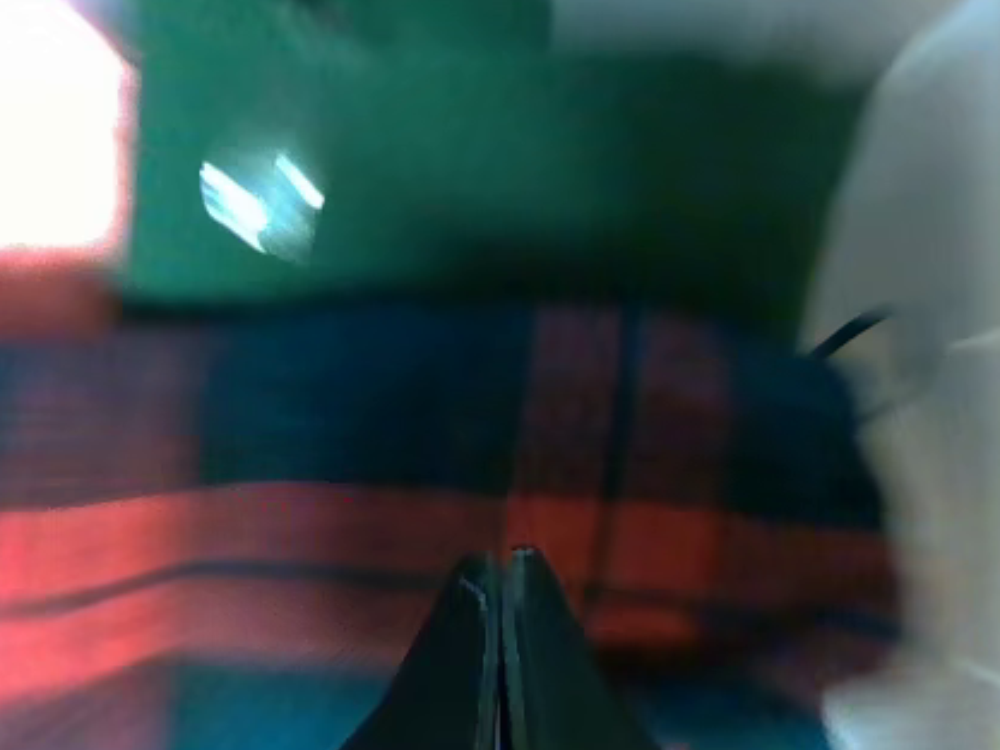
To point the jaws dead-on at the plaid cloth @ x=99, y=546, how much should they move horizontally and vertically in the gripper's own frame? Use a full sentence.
To line the gripper up with the plaid cloth @ x=99, y=546 in its own frame, it should move 9.3 centimetres left and 5.0 centimetres down.
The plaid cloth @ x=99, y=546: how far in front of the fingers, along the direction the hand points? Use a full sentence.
For the fingertips to be even with the plaid cloth @ x=99, y=546, the arm must advance 7.0 centimetres.
